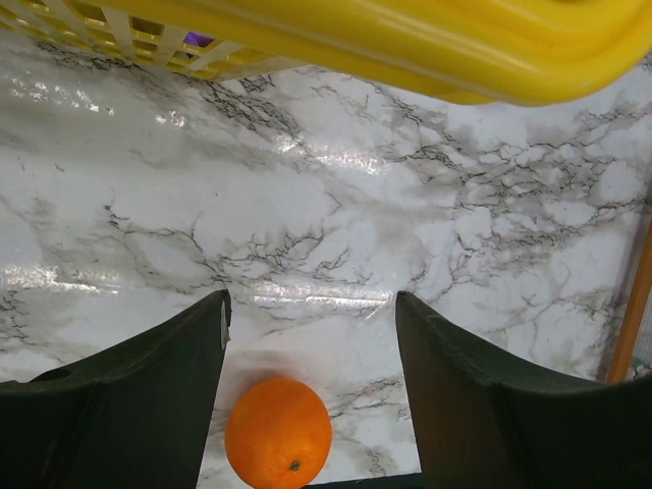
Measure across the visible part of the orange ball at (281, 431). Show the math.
Real span ≈ 7.5 cm
Endpoints: (225, 431), (332, 431)
Apparent span = 332 - 225 = 107 px
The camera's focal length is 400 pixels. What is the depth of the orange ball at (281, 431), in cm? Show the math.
Depth = focal length · real span / apparent span = 400 · 7.5 / 107 = 28.0 cm
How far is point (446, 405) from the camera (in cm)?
8.6
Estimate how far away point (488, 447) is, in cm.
6.5
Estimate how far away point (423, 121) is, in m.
0.32
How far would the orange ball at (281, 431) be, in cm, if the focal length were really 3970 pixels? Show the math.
Depth = focal length · real span / apparent span = 3970 · 7.5 / 107 = 278.3 cm
